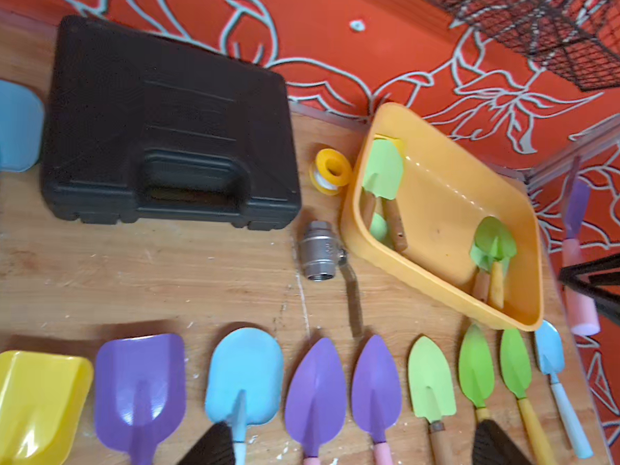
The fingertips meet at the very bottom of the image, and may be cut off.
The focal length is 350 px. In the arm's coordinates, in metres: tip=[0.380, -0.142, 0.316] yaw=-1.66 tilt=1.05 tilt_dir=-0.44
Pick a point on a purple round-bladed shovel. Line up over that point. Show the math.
Purple round-bladed shovel: pixel (318, 394)
Spot straight below the gripper: (186, 439)
Gap right in the picture ≈ 0.129 m
Gap up in the picture ≈ 0.040 m
Picture right, in the arm's axes = (cos(yaw), sin(yaw)) = (cos(-1.66), sin(-1.66)) = (-0.089, -0.996)
Picture up, in the arm's axes = (-sin(yaw), cos(yaw)) = (0.996, -0.089)
Move = gap right × picture right + gap up × picture up = 0.129 × (-0.089, -0.996) + 0.040 × (0.996, -0.089) = (0.028, -0.132) m
Goal = tip + move = (0.380, -0.142) + (0.028, -0.132) = (0.408, -0.274) m
Distance to move = √(0.028² + (-0.132)²) = 0.135 m
Lined up already (within 0.02 m)? 0.135 ≥ 0.02, so no
